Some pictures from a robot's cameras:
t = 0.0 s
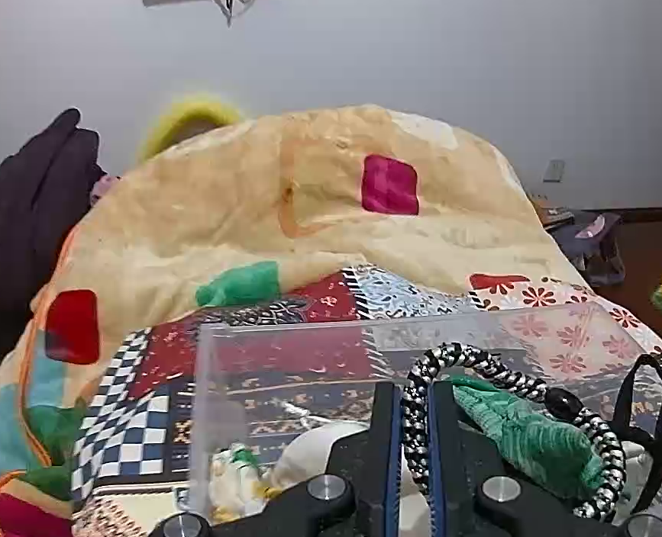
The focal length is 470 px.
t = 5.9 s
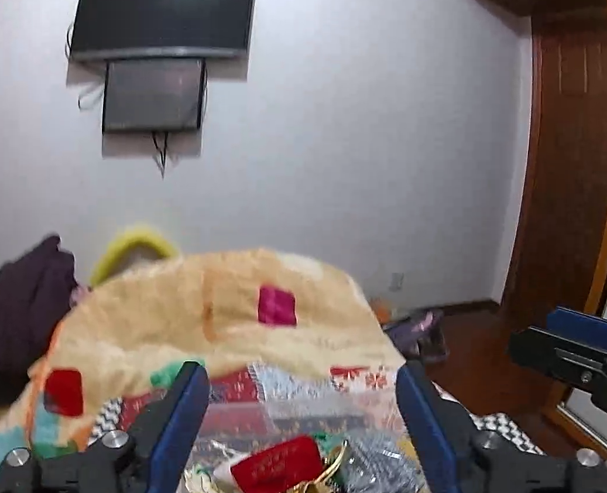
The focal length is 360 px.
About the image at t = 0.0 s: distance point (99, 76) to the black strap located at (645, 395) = 59.6in
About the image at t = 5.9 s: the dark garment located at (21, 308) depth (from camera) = 23.2in
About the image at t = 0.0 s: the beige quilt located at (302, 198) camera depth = 24.6in
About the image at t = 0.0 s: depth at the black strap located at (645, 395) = 9.0in
